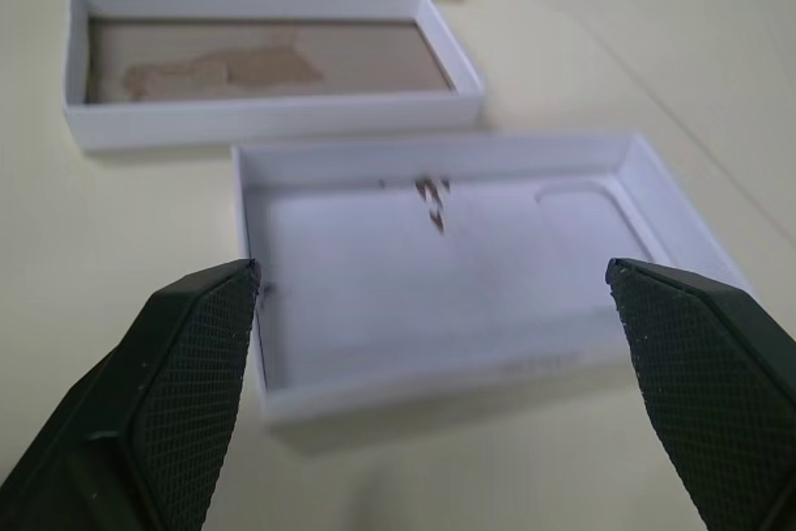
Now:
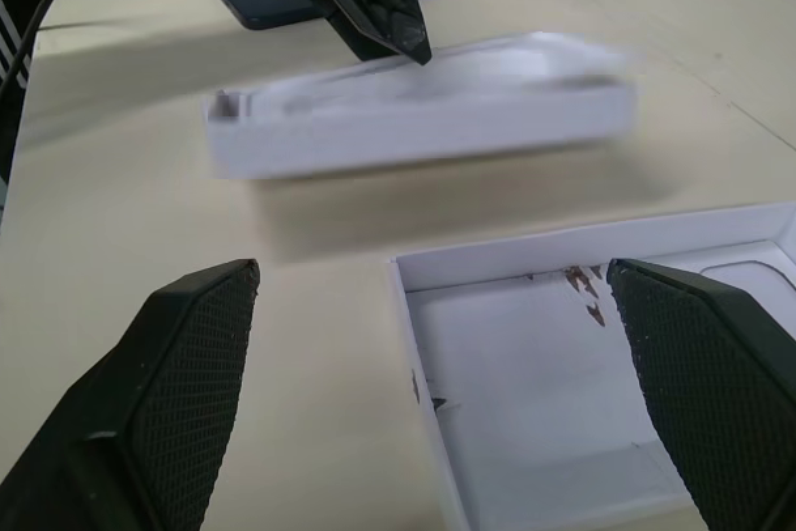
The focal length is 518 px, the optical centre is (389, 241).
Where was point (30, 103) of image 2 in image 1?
out of view
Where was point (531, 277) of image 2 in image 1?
[382, 185]
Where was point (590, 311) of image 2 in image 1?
[432, 218]
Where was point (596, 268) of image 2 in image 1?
[446, 181]
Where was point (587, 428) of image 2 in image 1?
[408, 319]
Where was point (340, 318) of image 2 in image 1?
[182, 210]
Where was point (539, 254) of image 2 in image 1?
[391, 162]
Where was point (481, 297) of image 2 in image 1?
[329, 199]
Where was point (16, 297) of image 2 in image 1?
out of view
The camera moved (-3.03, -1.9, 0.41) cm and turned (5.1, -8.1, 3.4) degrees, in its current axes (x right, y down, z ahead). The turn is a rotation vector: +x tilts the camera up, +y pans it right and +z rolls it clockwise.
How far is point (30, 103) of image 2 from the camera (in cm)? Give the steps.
In image 1: out of view, so can't triangulate
Estimated depth: about 29.3 cm
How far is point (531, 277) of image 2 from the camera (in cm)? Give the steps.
In image 1: (382, 185)
Lens distortion: small
Without the rotation = (382, 185) rotated by (-5.1, 8.1, -3.4) degrees = (453, 229)
Shift in x = 453 - 531 = -78 px
Pixels from centre = 453 - 389 = 64 px
Depth = (focal length * move right - pixels from centre * move ahead) / shift = (518 * (-3.03) - 64 * 0.41) / (-78) = (-1569.54 - 26.24) / (-78) = -1595.78 / (-78) = 20.5 cm
